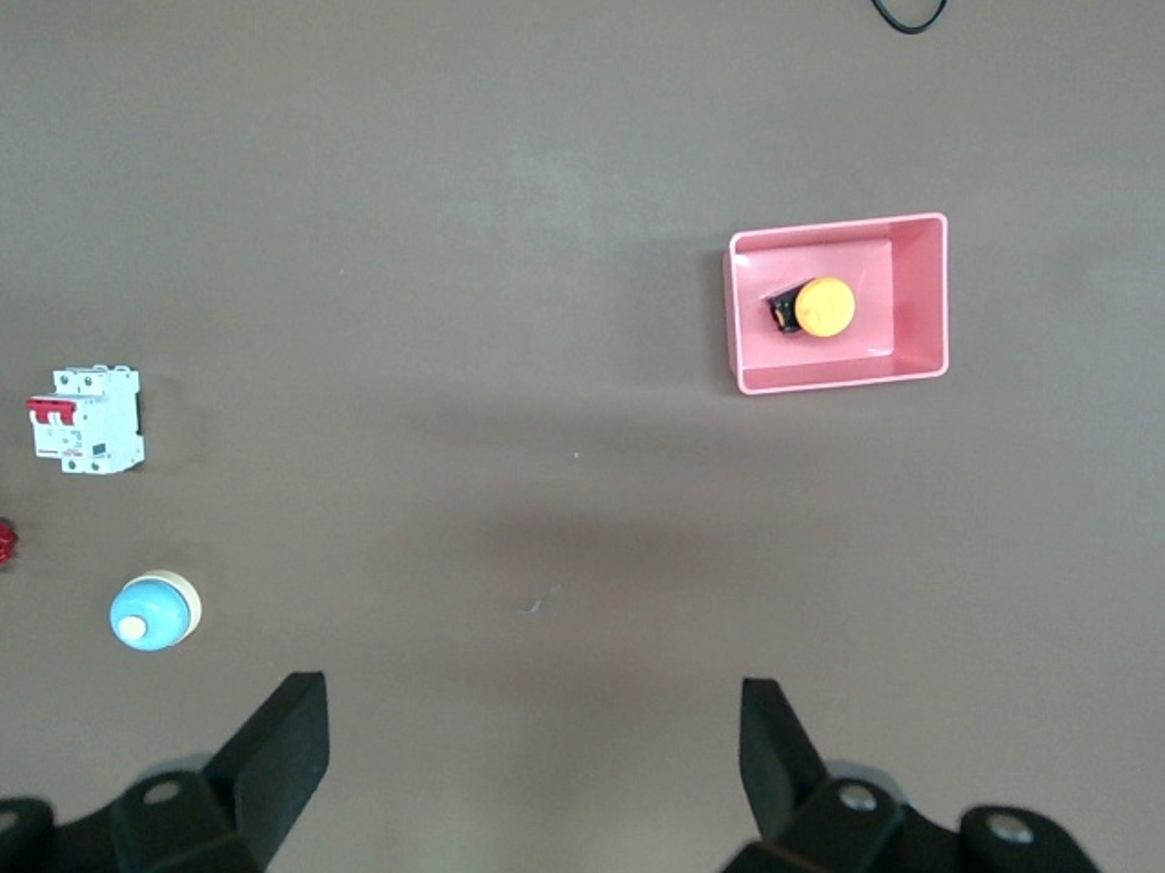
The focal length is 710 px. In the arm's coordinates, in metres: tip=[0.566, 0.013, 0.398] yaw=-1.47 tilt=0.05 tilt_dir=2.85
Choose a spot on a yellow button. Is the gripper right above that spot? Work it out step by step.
Yellow button: pixel (823, 308)
Spot straight below the gripper: (577, 433)
Gap right in the picture ≈ 0.165 m
Gap up in the picture ≈ 0.094 m
Picture right, in the arm's axes = (cos(yaw), sin(yaw)) = (cos(-1.47), sin(-1.47)) = (0.101, -0.995)
Picture up, in the arm's axes = (-sin(yaw), cos(yaw)) = (0.995, 0.101)
Move = gap right · picture right + gap up · picture up = 0.165 · (0.101, -0.995) + 0.094 · (0.995, 0.101) = (0.110, -0.155) m
Goal = tip + move = (0.566, 0.013) + (0.110, -0.155) = (0.676, -0.142) m
Distance to move = √(0.110² + (-0.155)²) = 0.190 m
Lined up (within 0.02 m)? 0.190 ≥ 0.02, so no
